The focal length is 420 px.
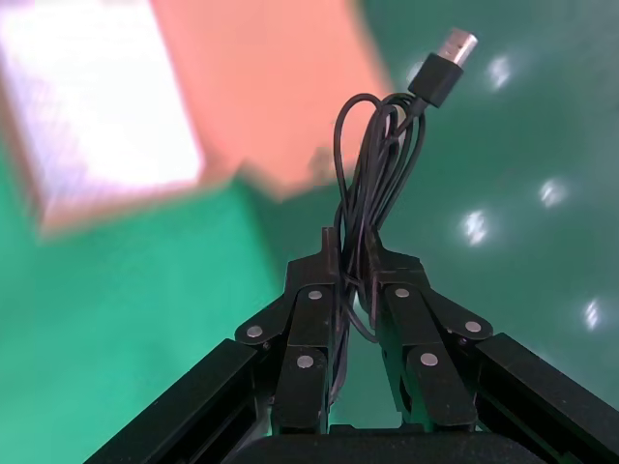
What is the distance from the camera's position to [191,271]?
0.428 metres

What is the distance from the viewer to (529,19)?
2.070 ft

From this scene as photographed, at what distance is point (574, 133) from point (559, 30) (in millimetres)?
160

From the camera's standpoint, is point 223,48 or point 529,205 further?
point 529,205

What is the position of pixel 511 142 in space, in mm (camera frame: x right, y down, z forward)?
(304, -135, 625)

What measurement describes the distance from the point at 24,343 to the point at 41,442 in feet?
0.262

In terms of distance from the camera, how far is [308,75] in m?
0.459

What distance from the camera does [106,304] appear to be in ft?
1.264

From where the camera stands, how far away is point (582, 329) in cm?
61.3

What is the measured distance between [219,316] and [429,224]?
32.9 cm

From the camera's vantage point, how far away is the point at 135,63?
41.8cm

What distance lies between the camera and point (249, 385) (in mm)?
93

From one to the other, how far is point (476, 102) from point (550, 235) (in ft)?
0.750

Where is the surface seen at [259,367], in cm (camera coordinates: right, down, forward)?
(-1.1, 3.1, 9.6)

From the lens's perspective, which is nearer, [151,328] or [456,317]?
[456,317]

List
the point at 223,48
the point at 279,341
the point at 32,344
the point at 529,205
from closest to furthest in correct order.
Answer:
the point at 279,341 → the point at 32,344 → the point at 223,48 → the point at 529,205

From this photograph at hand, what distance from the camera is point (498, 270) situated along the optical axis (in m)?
0.613

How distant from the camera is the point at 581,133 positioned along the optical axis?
627 mm

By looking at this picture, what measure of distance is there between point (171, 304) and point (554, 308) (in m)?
0.541

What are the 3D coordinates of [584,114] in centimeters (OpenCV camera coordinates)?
(41.9, -17.9, 62.5)

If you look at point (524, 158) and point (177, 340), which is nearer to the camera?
point (177, 340)

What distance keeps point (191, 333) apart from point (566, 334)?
54.0 centimetres

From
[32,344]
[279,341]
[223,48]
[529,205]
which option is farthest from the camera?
[529,205]
